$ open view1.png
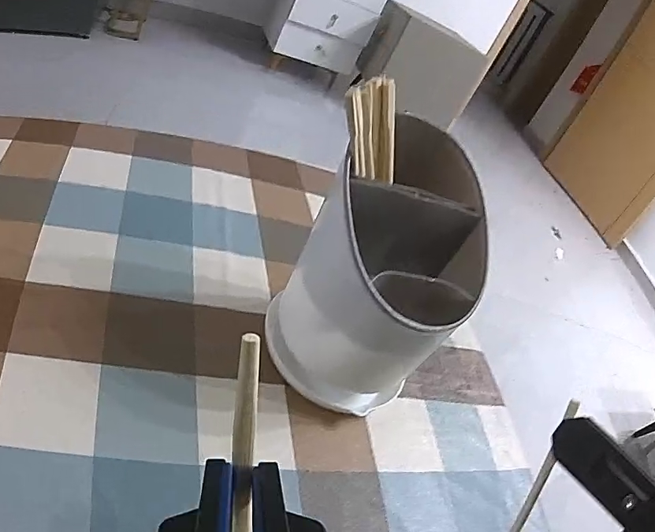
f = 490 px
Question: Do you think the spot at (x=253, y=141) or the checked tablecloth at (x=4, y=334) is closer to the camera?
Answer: The checked tablecloth at (x=4, y=334).

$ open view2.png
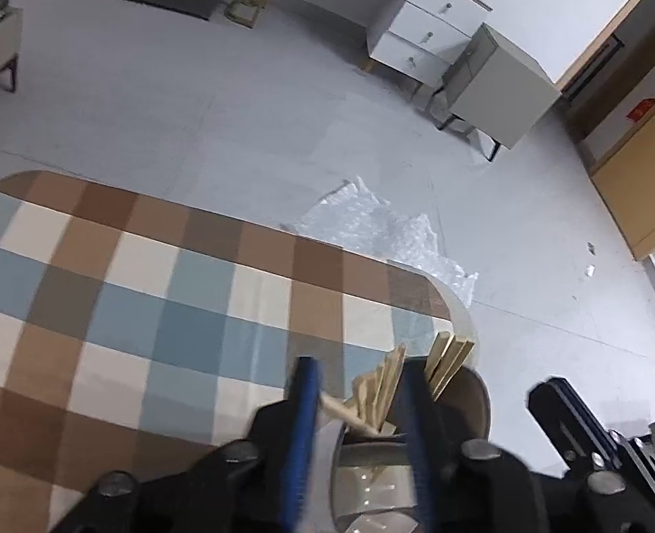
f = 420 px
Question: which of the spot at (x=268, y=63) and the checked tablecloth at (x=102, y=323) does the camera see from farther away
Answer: The spot at (x=268, y=63).

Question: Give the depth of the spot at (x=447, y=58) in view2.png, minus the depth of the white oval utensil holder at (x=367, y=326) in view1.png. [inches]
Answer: 53.3 inches.

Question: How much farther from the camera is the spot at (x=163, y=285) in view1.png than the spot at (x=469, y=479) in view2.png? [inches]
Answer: 10.6 inches.

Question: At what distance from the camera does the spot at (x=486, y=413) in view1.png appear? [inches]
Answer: 16.2 inches.

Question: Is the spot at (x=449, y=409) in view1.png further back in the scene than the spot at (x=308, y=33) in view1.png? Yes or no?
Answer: No.

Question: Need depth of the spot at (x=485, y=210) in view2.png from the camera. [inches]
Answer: 58.4 inches.

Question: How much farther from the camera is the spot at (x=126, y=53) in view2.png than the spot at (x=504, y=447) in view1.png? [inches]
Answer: 28.6 inches.

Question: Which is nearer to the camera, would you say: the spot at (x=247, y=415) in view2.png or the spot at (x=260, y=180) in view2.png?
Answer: The spot at (x=247, y=415) in view2.png.

